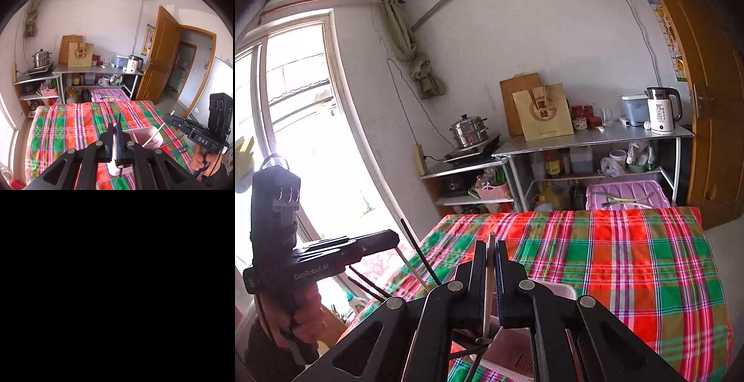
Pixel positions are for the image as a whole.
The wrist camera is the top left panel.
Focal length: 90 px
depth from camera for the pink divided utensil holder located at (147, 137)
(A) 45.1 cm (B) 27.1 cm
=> B
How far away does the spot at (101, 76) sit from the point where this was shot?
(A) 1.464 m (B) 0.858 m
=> A
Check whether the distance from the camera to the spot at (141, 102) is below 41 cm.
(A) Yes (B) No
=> B
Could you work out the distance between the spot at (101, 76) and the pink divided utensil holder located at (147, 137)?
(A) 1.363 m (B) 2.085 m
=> A
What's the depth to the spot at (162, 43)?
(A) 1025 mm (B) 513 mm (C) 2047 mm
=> A
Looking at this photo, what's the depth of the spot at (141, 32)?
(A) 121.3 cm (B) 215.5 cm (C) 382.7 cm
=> A
